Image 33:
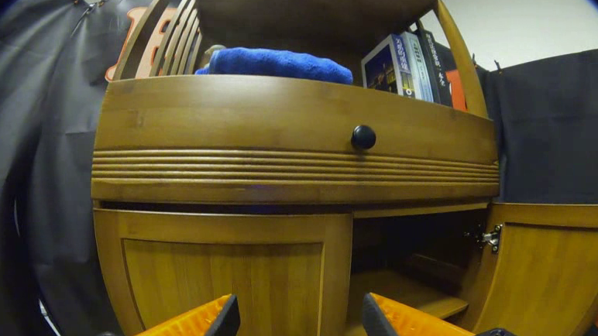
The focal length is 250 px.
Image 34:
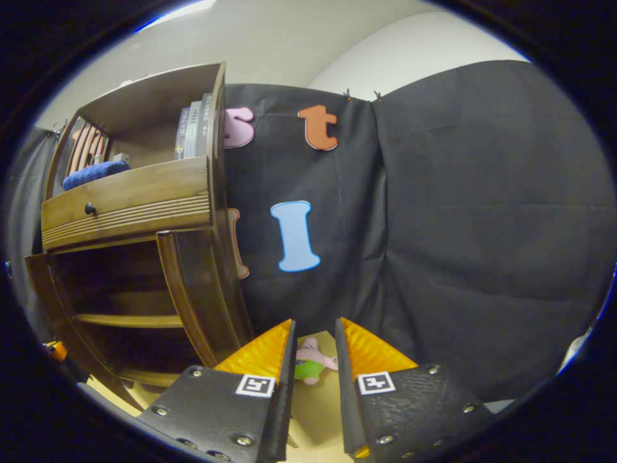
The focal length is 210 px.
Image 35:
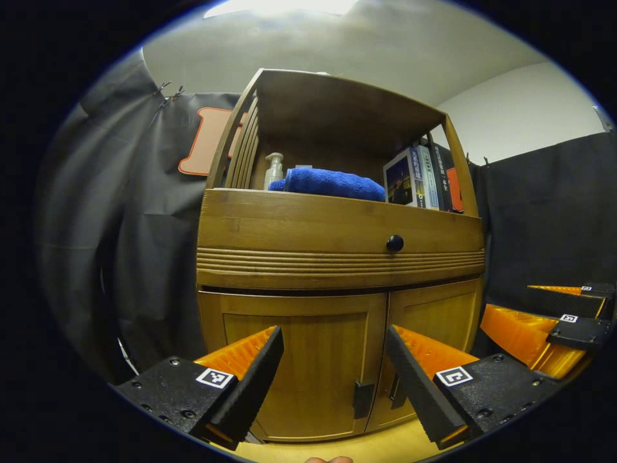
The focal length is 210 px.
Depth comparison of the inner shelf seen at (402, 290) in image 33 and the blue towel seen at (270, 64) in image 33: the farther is the inner shelf.
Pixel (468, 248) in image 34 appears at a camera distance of 20.7 inches.
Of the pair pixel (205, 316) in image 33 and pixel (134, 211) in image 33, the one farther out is pixel (134, 211) in image 33.
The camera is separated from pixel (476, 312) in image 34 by 18.2 inches.
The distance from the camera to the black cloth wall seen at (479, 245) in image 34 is 19.2 inches.
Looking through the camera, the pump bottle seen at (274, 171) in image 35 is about 18.7 inches away.
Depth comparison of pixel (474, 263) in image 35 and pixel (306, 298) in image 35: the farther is pixel (474, 263) in image 35.
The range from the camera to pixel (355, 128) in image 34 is 33.6 inches.
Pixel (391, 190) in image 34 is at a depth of 32.8 inches.
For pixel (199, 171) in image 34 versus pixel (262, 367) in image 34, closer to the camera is pixel (262, 367) in image 34.
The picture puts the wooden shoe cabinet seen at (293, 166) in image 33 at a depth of 8.6 inches.
